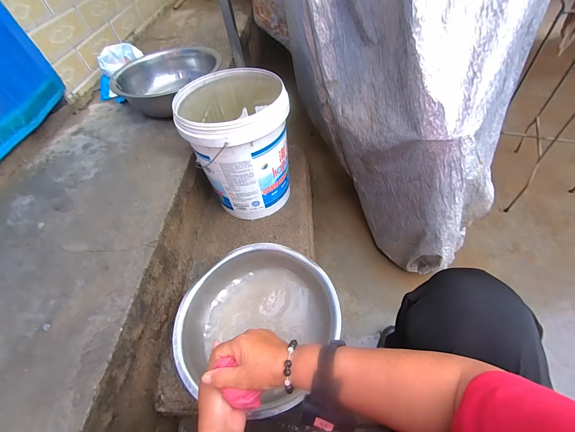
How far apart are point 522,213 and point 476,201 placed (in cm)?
46.2

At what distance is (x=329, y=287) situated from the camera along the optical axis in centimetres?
59.2

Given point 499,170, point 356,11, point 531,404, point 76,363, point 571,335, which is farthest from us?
point 499,170

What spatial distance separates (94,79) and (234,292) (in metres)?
1.19

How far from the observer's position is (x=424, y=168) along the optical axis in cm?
58.1

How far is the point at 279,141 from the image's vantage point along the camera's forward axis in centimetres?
73.3

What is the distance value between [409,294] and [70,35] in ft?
5.10

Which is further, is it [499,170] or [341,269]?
[499,170]

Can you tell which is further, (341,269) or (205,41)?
(205,41)

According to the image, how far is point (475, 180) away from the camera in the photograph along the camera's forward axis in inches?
23.11

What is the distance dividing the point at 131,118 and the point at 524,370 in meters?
1.22

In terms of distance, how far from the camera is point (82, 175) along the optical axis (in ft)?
2.55

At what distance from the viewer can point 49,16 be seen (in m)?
1.00

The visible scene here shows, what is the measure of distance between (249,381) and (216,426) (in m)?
0.08

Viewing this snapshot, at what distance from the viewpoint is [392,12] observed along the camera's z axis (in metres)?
0.53

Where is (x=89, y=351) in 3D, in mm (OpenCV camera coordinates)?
(-354, 243, 469)

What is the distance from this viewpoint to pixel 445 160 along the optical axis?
542 mm

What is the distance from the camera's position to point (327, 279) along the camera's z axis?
0.60m

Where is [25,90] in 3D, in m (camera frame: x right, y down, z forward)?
(-0.863, -0.414, 0.865)

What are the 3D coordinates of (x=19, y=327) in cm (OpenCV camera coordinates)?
(-51.7, 21.5, 50.7)

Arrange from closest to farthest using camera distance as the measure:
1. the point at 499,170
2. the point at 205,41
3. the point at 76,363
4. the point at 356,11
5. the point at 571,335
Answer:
the point at 76,363 → the point at 356,11 → the point at 571,335 → the point at 499,170 → the point at 205,41

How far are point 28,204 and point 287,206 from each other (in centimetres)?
73.4

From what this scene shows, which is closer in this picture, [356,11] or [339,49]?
[356,11]
